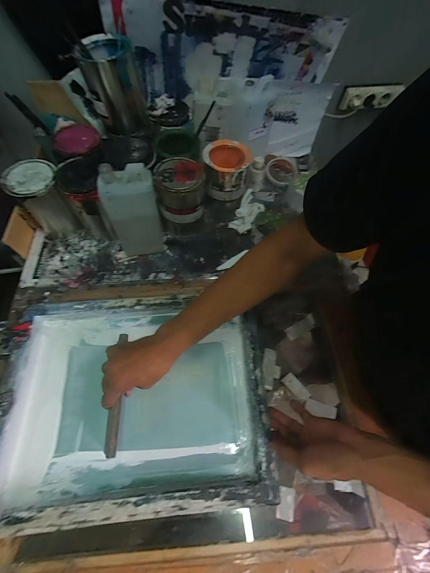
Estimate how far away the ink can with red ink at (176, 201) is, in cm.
58.6
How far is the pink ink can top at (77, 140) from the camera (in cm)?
54.9
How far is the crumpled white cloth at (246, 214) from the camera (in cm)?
63.3
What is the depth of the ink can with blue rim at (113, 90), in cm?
53.3
